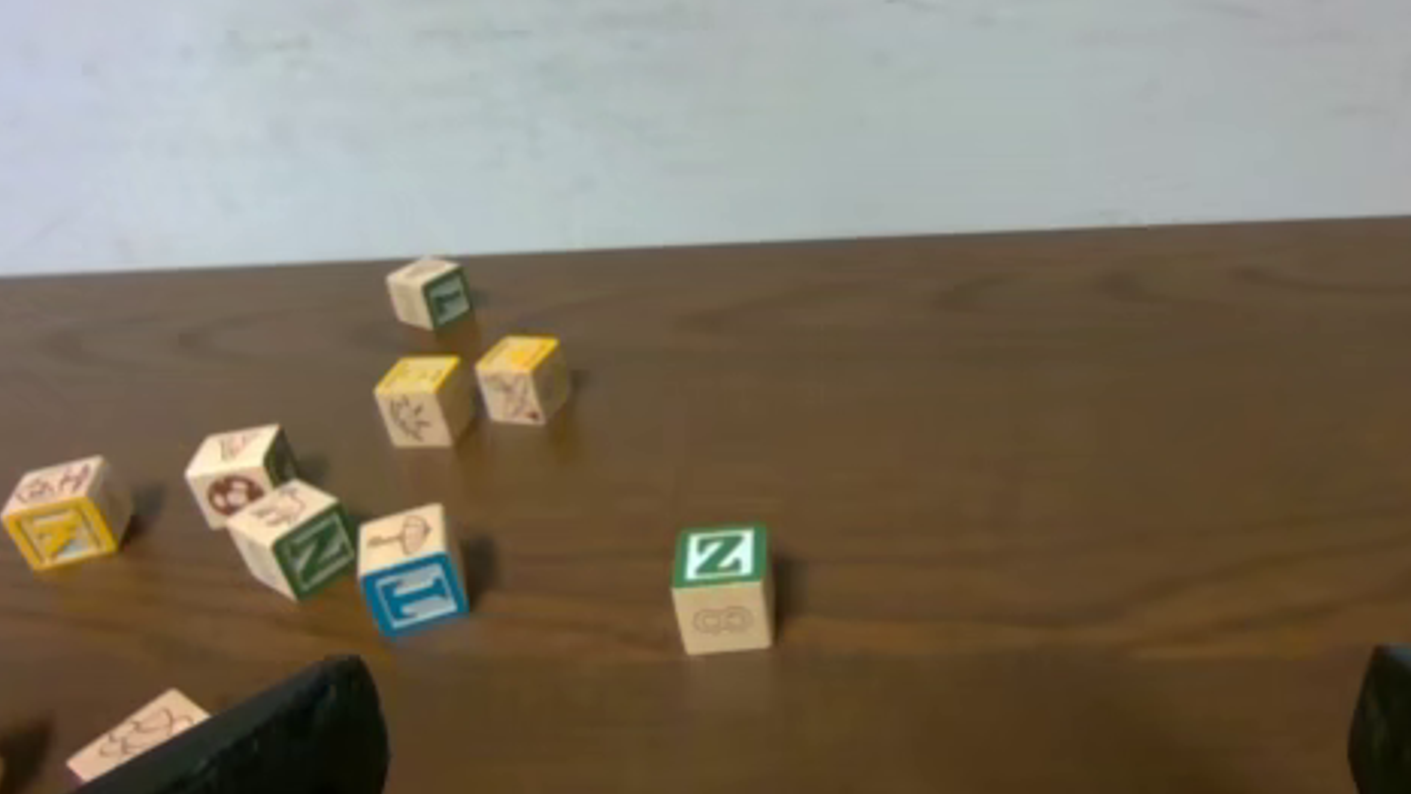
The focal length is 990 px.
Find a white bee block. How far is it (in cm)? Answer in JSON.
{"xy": [240, 462], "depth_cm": 39.7}
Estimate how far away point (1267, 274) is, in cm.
53.8
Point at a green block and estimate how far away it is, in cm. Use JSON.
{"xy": [725, 550], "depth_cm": 33.0}
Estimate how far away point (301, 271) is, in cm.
64.2
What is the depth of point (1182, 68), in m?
0.558
